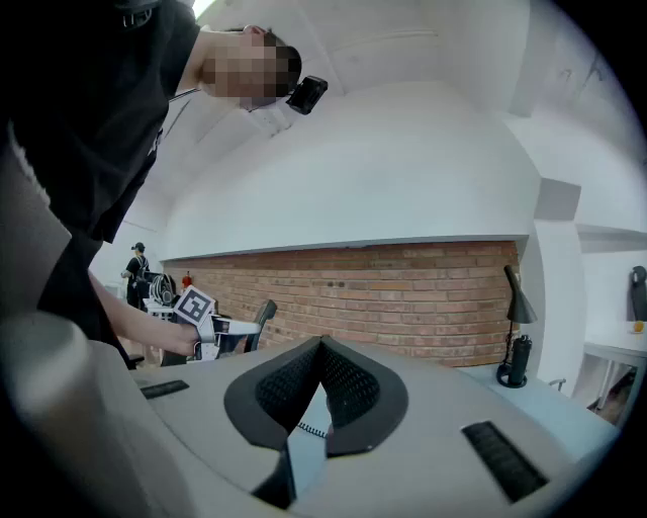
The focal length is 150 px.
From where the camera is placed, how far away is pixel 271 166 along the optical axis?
121.8 cm

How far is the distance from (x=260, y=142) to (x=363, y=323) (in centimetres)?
203.9

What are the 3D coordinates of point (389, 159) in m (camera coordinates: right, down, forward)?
(0.391, -0.581, 0.776)

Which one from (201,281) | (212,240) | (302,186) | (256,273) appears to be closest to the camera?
(302,186)

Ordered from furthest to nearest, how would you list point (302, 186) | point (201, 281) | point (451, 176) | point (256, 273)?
point (201, 281) > point (256, 273) > point (302, 186) > point (451, 176)

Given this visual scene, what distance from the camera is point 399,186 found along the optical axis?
72.5 centimetres

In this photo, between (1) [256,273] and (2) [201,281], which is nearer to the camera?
(1) [256,273]

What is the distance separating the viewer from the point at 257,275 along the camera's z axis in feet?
3.945

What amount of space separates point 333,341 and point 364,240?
711mm

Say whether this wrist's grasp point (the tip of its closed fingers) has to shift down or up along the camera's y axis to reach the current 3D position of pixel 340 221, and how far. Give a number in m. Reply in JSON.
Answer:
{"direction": "up", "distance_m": 0.254}

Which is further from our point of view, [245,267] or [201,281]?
[201,281]

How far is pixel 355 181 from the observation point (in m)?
0.840

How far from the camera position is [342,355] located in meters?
0.082

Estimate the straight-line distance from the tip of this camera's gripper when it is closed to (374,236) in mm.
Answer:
703

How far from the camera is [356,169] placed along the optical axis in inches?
33.61

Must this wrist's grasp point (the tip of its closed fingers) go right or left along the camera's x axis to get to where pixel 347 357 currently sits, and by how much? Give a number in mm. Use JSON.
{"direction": "right", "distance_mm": 21}

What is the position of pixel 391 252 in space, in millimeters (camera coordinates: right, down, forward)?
(382, -27, 816)

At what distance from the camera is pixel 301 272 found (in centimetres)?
103.1

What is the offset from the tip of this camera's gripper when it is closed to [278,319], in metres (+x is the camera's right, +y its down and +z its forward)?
(-0.319, 0.394, 0.929)

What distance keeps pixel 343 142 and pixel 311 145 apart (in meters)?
0.275

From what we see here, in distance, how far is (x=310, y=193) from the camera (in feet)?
3.141

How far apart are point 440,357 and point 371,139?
4.496 feet

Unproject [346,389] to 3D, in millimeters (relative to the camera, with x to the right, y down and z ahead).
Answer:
(14, 80, 76)

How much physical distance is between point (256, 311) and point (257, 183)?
1110mm

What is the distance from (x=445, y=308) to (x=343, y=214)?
73.9 centimetres

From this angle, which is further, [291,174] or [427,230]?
[291,174]

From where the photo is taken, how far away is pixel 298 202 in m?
0.983
